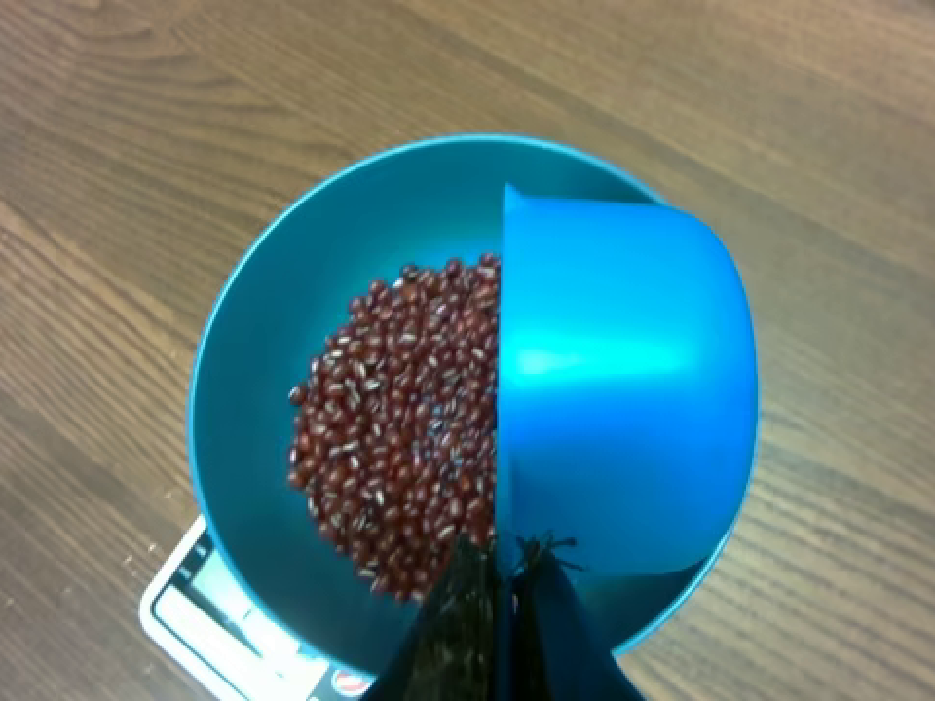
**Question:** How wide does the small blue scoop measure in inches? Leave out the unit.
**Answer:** 1.8

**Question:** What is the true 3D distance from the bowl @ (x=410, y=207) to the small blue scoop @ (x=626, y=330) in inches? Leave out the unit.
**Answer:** 5.6

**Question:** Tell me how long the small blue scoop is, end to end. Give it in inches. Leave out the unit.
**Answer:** 2.8

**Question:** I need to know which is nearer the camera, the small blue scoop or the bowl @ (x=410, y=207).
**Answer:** small blue scoop

